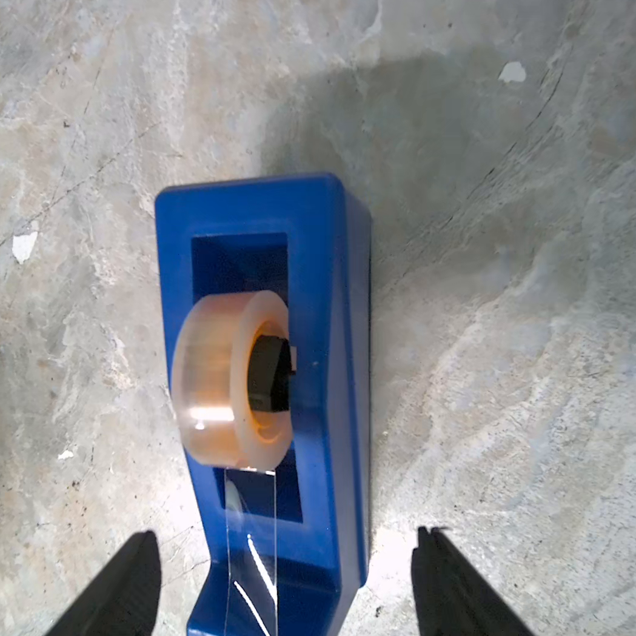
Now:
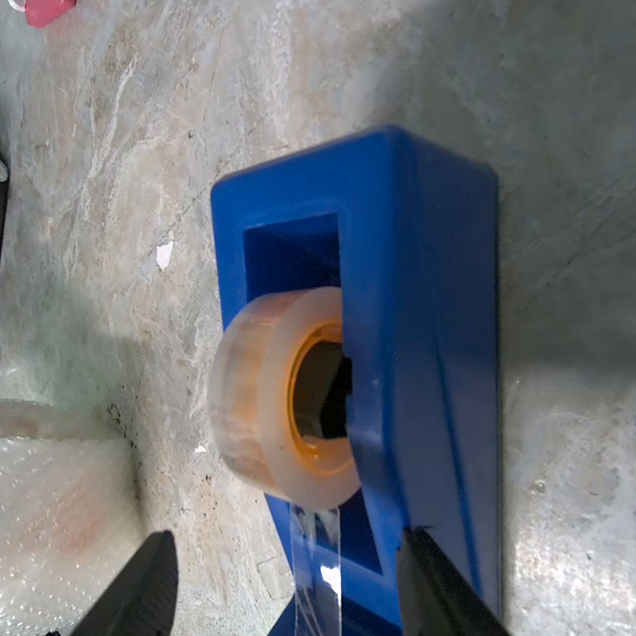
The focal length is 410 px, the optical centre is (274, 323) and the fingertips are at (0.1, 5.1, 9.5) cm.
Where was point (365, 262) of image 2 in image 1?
[310, 274]
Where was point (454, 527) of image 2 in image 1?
[349, 477]
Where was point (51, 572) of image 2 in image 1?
out of view
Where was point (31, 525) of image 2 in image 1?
out of view
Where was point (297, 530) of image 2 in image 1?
[220, 503]
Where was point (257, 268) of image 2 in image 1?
[202, 271]
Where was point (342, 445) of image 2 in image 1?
[284, 417]
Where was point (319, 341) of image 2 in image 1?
[260, 334]
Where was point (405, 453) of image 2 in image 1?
[331, 419]
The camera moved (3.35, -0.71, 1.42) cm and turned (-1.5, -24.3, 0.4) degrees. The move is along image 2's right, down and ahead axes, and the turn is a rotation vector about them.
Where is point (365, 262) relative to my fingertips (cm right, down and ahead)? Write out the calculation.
Match in image 1: (310, 274)
Lens distortion: small
Corrected for the turn = (310, 274) rotated by (1.5, 24.3, -0.4) degrees = (504, 254)
Shift in x = 504 - 365 = 139 px
Pixels from centre = 504 - 274 = 230 px
Depth = (focal length * move right - pixels from centre * move ahead) / shift = (410 * 3.35 - 230 * 1.42) / 139 = (1373.5 - 326.6) / 139 = 1046.9 / 139 = 7.5 cm
Right of the camera = (x - centre x) * depth / focal length = (365 - 274) * 7.5 / 410 = 1.7 cm
Down from the camera = (y - centre y) * depth / focal length = (262 - 323) * 7.5 / 410 = -1.1 cm
Offset = (right, down, depth) - fingertips = (1.7, -1.1, 7.5) - (0.1, 5.1, 9.5) = (1.6, -6.2, -2.0) cm
Between the fingers? no
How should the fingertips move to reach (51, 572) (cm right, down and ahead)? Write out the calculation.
Match in image 1: out of view, so can't triangulate
Depth: about 23.6 cm
Right of the camera: about -13.0 cm
Down from the camera: about 13.4 cm
Offset = (right, down, depth) - fingertips = (-13.0, 13.4, 23.6) - (0.1, 5.1, 9.5) = (-13.1, 8.3, 14.1) cm
Between the fingers? no
